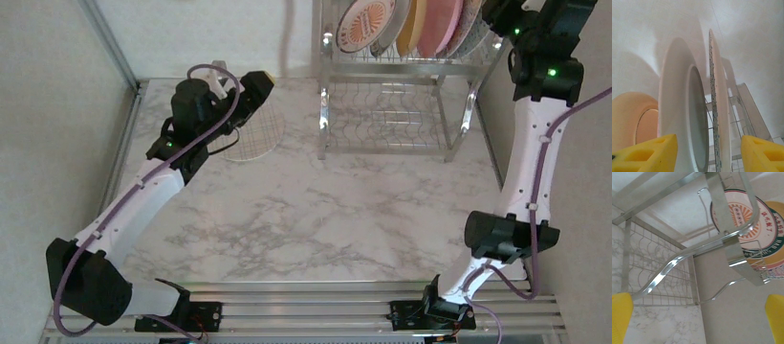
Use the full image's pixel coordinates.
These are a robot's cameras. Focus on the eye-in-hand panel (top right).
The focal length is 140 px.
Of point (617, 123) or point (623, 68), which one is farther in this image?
point (623, 68)

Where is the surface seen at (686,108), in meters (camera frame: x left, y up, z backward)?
(0.012, -0.024, -0.151)

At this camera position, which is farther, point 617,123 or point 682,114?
point 617,123

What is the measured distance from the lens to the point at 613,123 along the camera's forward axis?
0.194 m

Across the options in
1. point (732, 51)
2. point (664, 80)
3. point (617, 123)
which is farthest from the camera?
point (732, 51)

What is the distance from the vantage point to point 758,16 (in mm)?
326

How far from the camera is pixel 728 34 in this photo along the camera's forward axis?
34.7 cm

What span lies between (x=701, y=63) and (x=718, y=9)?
0.448ft

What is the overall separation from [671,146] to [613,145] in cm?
14.1

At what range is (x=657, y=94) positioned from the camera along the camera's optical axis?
1.441 feet

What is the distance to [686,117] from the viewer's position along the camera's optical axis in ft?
0.485

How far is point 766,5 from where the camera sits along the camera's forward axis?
314mm

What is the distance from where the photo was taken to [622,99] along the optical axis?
228 mm

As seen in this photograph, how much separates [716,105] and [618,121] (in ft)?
0.503

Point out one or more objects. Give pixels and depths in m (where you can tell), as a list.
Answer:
- speckled-rim plate (716,107)
- pink plate (626,118): 0.208 m
- white-backed plate (674,107): 0.131 m

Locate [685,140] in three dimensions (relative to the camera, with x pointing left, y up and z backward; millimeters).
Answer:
(12, -53, -139)

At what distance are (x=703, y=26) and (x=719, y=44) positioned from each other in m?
0.057

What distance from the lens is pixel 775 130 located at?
561 mm
